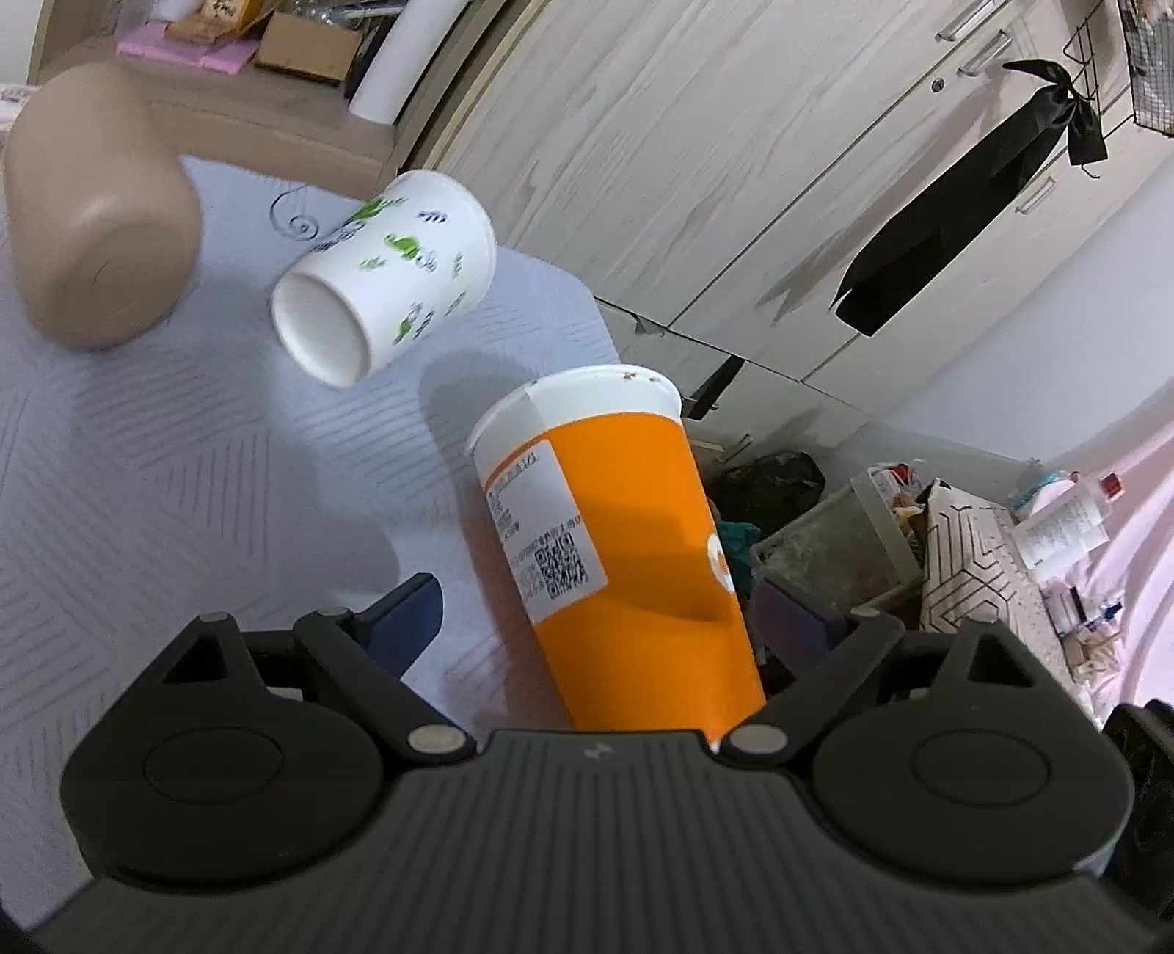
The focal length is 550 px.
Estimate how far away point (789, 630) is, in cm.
12.1
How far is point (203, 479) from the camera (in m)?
0.147
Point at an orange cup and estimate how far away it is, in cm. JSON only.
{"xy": [624, 544], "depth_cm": 15.7}
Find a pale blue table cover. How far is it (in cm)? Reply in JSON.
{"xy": [147, 470], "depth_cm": 13.4}
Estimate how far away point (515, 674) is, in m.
0.183
